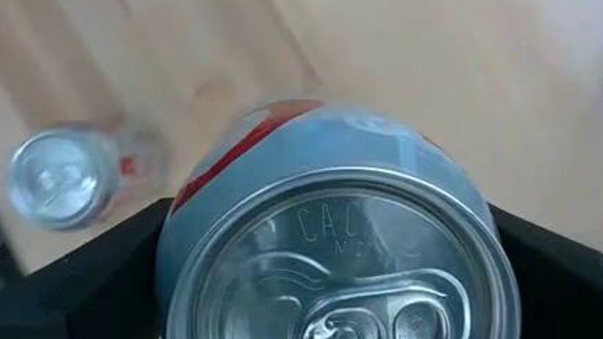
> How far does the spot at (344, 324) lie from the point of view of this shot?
About 8.0 cm from the camera.
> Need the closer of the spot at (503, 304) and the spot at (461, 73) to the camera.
The spot at (503, 304), by the look of it.
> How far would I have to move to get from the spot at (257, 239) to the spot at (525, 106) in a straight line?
~18.5 cm
